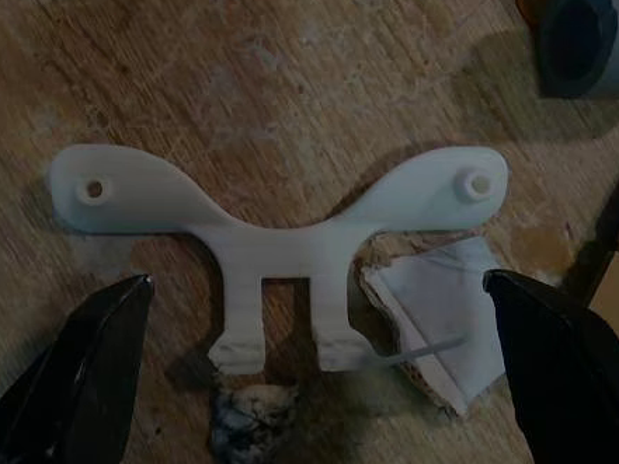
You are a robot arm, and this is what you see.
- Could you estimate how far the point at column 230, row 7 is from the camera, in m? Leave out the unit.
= 0.137
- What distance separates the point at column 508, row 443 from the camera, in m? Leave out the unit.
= 0.141
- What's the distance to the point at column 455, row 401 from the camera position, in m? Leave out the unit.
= 0.129
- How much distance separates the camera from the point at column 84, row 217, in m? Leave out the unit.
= 0.119
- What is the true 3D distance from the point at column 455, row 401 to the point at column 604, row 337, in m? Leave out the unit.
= 0.051
